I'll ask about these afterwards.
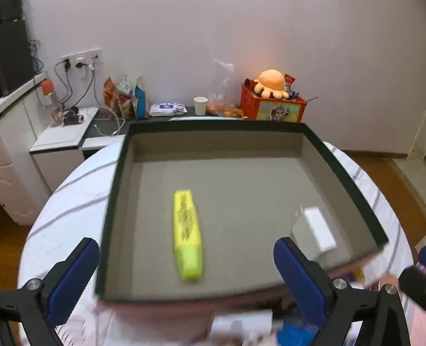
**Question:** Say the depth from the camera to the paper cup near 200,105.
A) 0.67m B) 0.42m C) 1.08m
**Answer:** C

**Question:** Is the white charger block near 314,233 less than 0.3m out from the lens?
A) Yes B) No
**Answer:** A

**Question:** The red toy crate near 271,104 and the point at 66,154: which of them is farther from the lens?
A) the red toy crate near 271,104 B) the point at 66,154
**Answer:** A

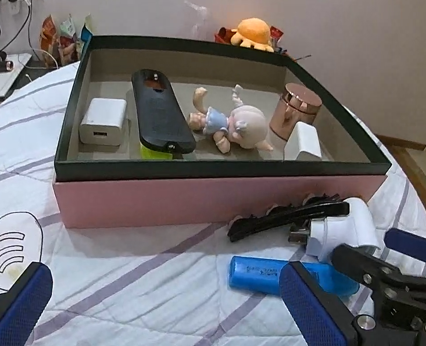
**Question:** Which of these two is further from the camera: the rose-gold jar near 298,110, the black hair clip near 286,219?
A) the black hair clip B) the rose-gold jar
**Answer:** B

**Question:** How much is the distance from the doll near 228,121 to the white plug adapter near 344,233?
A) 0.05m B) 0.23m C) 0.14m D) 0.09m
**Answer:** C

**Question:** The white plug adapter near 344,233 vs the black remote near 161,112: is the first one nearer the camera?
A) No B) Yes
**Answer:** B

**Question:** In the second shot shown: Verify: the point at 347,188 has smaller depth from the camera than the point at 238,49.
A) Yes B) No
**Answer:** A

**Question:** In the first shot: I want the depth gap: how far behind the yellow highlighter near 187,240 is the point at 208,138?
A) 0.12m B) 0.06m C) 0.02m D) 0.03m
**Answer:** A

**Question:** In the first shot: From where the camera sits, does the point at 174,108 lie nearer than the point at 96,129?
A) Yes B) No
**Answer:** B

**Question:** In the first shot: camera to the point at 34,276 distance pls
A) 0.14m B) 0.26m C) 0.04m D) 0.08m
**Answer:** A

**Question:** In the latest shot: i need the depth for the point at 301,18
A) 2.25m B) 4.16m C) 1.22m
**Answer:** C

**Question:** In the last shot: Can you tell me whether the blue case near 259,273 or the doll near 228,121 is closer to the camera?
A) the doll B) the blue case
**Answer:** B

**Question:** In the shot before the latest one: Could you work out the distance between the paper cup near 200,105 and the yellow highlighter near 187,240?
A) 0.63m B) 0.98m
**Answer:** B

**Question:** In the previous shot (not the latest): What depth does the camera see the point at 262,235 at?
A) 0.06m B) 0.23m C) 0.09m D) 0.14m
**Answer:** B

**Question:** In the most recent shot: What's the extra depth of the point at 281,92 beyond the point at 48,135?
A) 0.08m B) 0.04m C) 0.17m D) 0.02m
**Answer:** C

